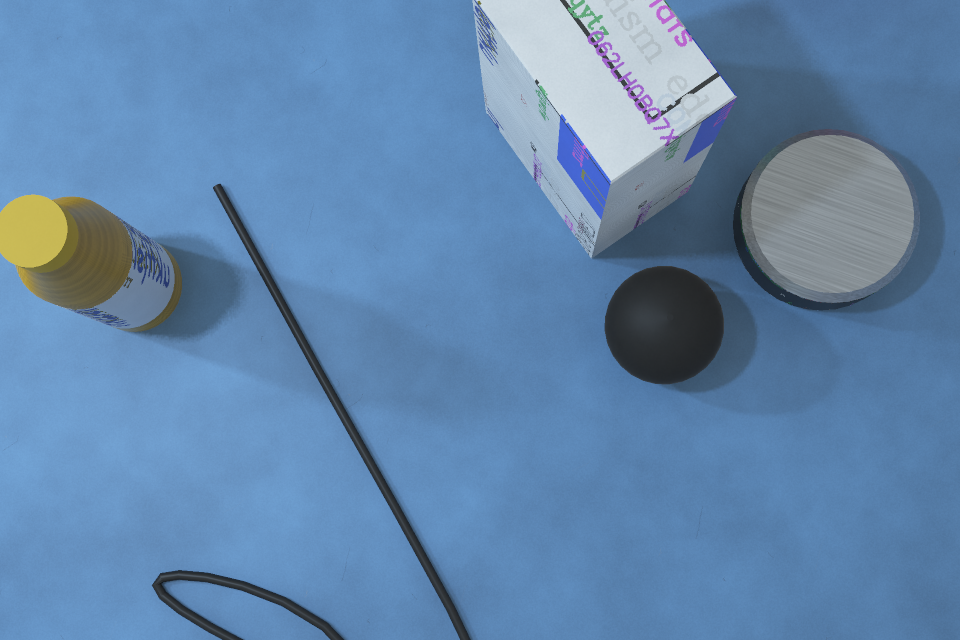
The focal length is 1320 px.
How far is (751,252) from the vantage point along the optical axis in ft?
2.066

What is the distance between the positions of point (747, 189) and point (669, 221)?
0.157 ft

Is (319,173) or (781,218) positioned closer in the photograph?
(781,218)

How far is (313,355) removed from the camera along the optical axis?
65.9cm

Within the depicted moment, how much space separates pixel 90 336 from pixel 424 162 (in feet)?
0.629

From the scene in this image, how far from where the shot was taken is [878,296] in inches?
25.82

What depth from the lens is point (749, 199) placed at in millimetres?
630

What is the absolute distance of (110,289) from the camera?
0.577 metres

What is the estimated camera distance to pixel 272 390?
2.171 ft

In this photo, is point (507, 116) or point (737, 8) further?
point (737, 8)

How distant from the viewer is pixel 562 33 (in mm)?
510

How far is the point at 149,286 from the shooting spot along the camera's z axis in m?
0.618

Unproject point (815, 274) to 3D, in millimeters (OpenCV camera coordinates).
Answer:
(159, -22, 623)

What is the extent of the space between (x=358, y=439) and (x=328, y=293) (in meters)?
0.076

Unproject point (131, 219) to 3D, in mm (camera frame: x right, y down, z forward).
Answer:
(-179, -52, 676)

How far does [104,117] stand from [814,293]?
37.1cm

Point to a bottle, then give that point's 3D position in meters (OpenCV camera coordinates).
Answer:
(90,261), at (-0.165, -0.025, 0.556)

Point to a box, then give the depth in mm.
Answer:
(600, 105), 506 mm
